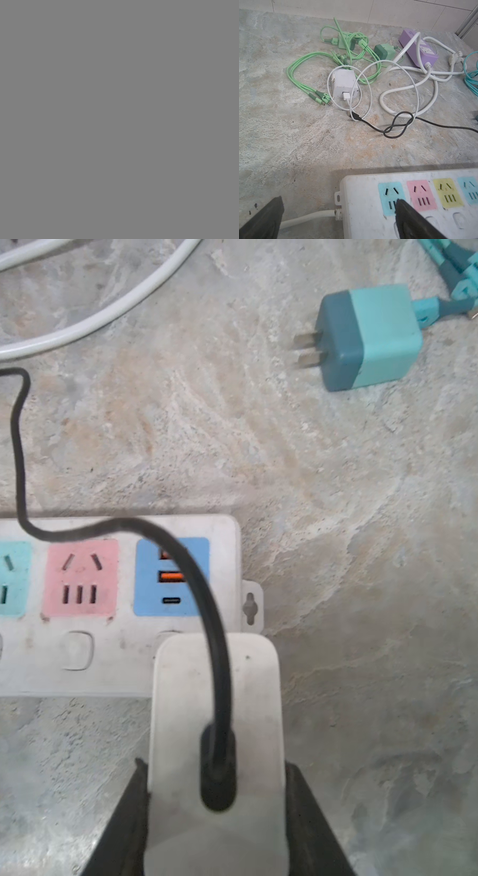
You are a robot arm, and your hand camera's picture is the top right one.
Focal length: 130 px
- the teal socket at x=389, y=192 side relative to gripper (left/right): Right
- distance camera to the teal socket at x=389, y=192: 170 mm
